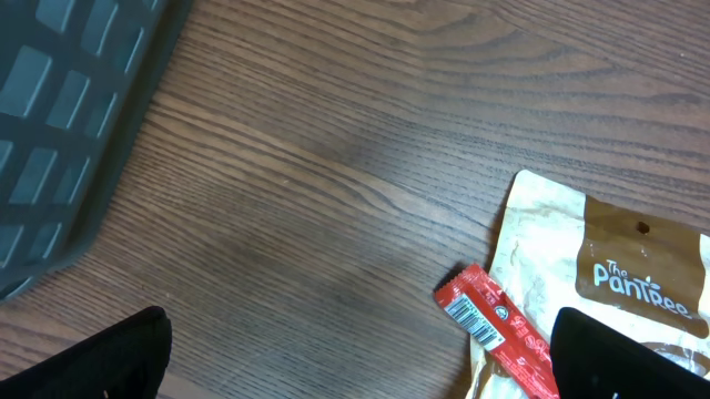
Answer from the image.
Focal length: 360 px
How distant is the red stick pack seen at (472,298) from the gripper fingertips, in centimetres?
13.1
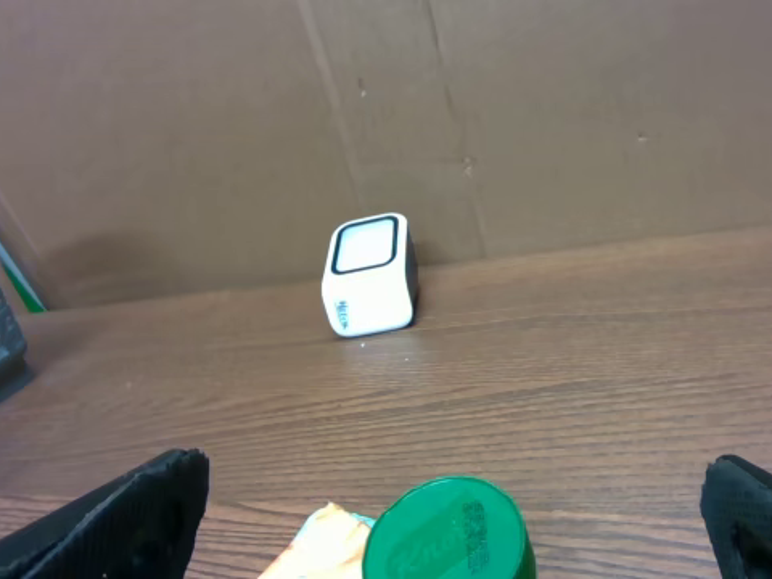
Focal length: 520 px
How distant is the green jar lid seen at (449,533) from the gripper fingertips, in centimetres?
12.5
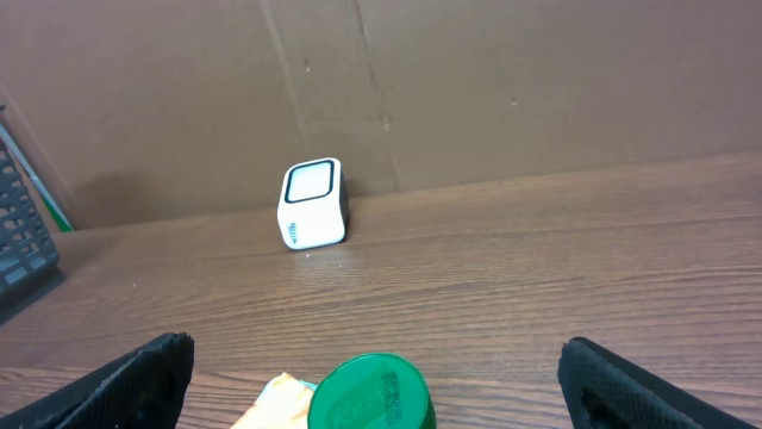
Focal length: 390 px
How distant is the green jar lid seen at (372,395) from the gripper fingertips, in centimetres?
12.5
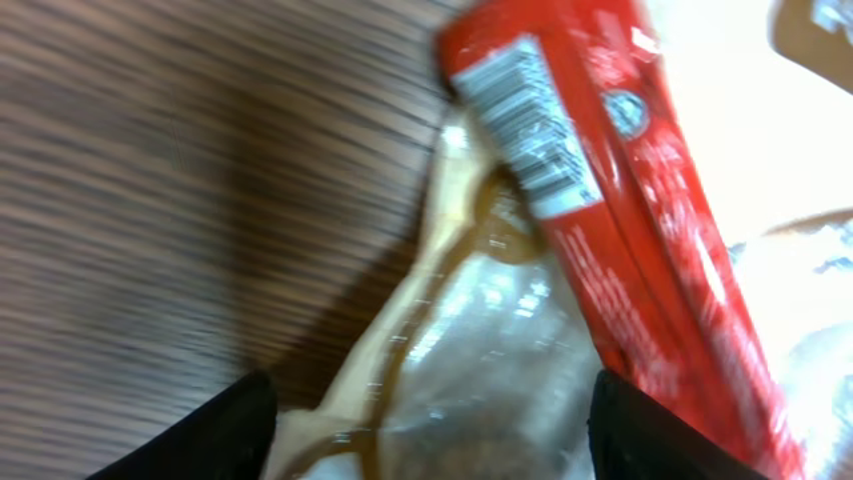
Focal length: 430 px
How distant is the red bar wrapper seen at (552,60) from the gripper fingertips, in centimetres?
7.4
